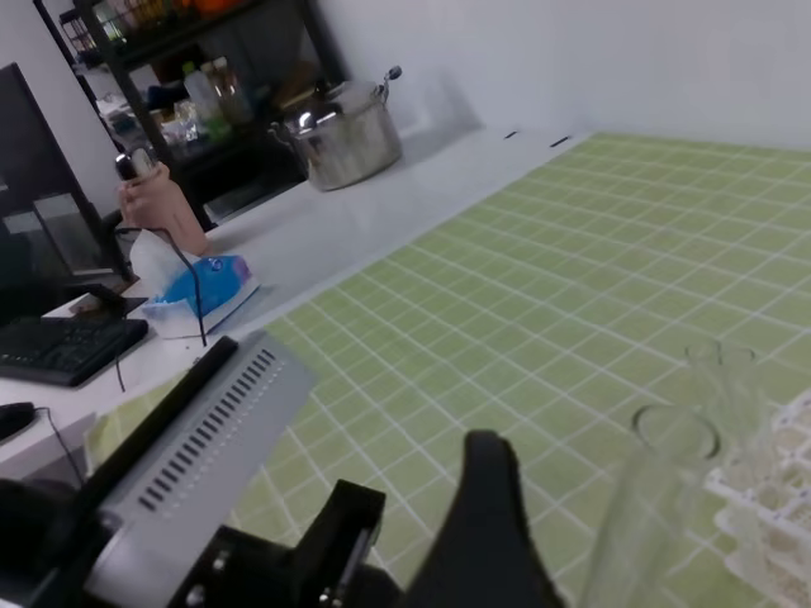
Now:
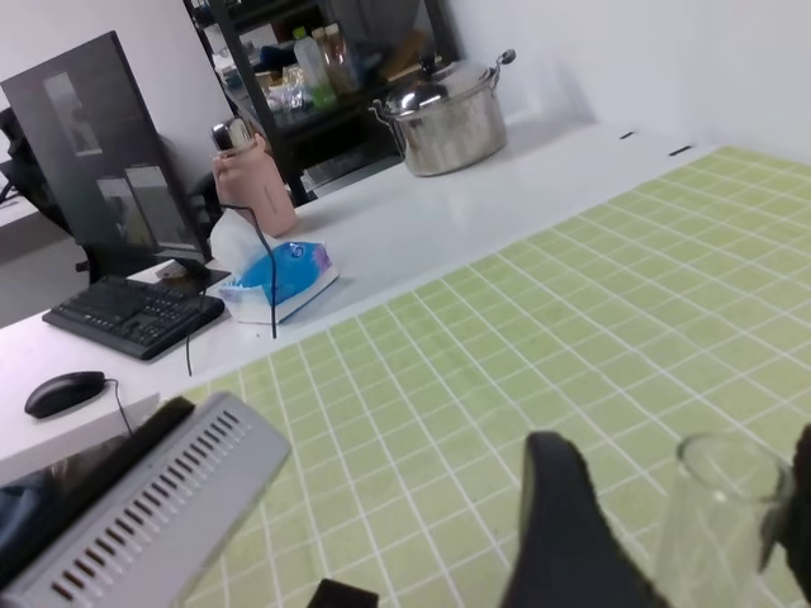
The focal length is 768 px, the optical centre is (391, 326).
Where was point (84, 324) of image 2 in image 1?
[3, 364]
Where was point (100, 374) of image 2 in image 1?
[29, 404]
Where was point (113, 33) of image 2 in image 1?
[15, 66]
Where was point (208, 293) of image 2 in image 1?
[129, 317]
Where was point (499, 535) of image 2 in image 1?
[447, 464]
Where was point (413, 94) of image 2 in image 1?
[309, 113]
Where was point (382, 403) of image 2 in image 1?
[321, 381]
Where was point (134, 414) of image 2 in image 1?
[71, 436]
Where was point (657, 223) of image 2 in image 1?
[547, 201]
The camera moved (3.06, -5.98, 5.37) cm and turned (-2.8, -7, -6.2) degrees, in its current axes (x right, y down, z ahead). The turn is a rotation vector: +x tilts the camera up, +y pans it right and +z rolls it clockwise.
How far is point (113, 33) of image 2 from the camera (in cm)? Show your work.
In image 1: (15, 66)
Lens distortion: small
Corrected for the turn = (15, 66) rotated by (2.8, 7, 6.2) degrees = (150, 4)
Shift in x = 150 − 113 = 37 px
Pixels from centre = 150 − 391 = -241 px
Depth = (focal length × move right − pixels from centre × move ahead) / shift = (768 × 3.06 − (-241) × 5.37) / 37 = (2350.08 − (-1294.17)) / 37 = 3644.25 / 37 = 98.5 cm
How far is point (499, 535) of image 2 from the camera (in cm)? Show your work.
In image 1: (447, 464)
Lens distortion: small
Corrected for the turn = (447, 464) rotated by (2.8, 7, 6.2) degrees = (528, 438)
Shift in y = 438 − 535 = -97 px
Pixels from centre = 438 − 326 = 112 px
Depth = (focal length × move down − pixels from centre × move ahead) / shift = (768 × (-5.98) − 112 × 5.37) / (-97) = (-4592.64 − 601.44) / (-97) = -5194.08 / (-97) = 53.5 cm
